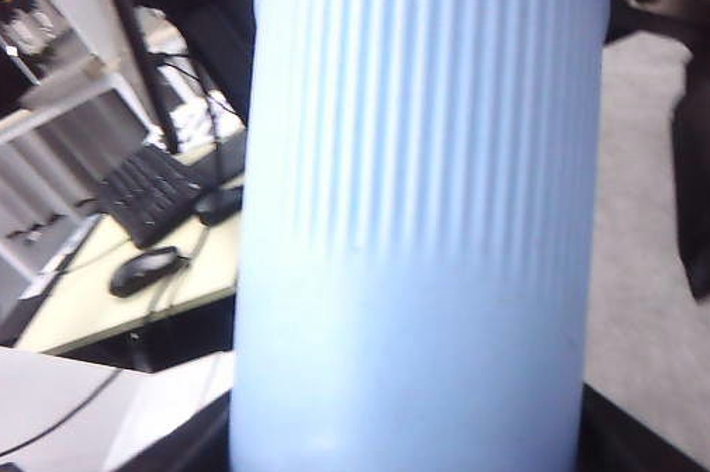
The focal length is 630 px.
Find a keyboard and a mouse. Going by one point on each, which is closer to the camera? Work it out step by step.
Keyboard: pixel (152, 191), depth ≈ 105.8 cm
Mouse: pixel (160, 261), depth ≈ 86.8 cm
Comparison: 86.8 < 105.8
Answer: mouse
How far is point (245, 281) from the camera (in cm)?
9.9
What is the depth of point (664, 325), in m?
0.471
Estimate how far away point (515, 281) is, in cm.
8.7
